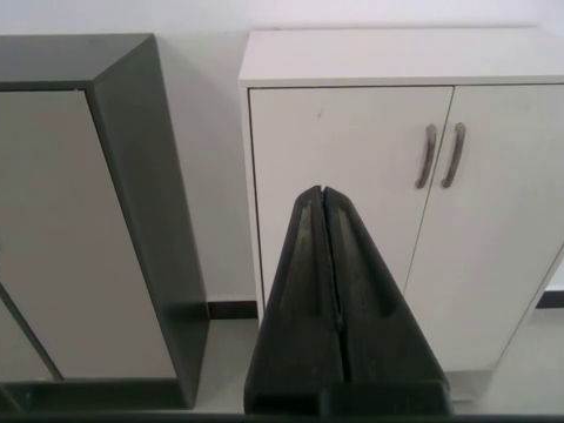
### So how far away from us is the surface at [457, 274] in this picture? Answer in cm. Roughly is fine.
The estimated depth of the surface at [457, 274] from the camera is 63 centimetres.

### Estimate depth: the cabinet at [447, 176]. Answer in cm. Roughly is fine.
From the lens, the cabinet at [447, 176] is about 52 centimetres away.

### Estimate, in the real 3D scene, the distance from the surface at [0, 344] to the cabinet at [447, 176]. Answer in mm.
The distance from the surface at [0, 344] to the cabinet at [447, 176] is 823 millimetres.

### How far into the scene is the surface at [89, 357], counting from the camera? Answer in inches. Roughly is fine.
In this image, the depth of the surface at [89, 357] is roughly 30 inches.

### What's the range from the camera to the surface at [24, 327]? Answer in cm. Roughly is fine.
Along the camera's viewing axis, the surface at [24, 327] is 70 centimetres out.

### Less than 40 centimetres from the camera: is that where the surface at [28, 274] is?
No

